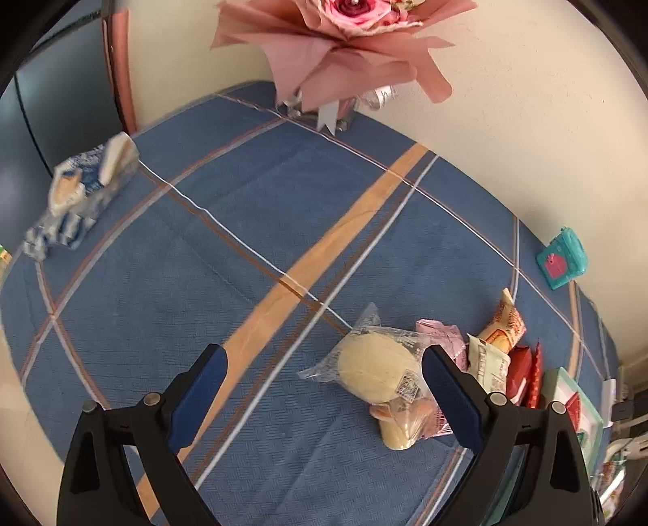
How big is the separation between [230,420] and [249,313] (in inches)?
3.55

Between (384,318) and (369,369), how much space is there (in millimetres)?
84

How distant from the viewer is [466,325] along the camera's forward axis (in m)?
0.235

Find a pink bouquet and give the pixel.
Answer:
(344, 45)

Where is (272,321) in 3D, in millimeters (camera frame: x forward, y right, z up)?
(202, -41, -36)

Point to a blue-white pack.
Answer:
(81, 194)

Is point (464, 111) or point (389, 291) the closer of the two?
point (389, 291)

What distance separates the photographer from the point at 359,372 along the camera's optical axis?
0.489 feet

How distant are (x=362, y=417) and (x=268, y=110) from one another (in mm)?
470

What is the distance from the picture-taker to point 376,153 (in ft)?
1.133

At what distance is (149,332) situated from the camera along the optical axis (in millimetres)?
173

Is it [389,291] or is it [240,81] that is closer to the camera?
[389,291]

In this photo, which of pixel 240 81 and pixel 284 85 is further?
pixel 240 81

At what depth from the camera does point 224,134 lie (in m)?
0.311

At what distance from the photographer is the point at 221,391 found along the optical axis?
0.550ft

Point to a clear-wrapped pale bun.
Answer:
[375,366]

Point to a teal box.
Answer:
(563, 263)

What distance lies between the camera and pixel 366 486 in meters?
0.150

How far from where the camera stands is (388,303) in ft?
0.756

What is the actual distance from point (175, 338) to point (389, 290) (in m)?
0.201

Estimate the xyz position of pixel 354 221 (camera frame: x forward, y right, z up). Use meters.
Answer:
(0.268, 0.035, 0.062)
